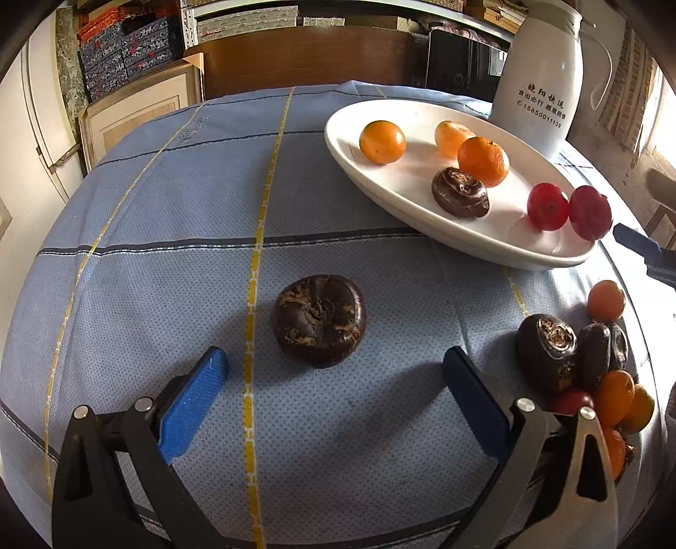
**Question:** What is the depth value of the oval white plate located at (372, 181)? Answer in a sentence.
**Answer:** The distance between the camera and the oval white plate located at (372, 181) comes out to 128 mm.

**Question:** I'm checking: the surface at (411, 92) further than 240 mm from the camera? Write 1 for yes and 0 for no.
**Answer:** 1

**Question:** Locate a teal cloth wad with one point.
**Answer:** I don't see any teal cloth wad in this image.

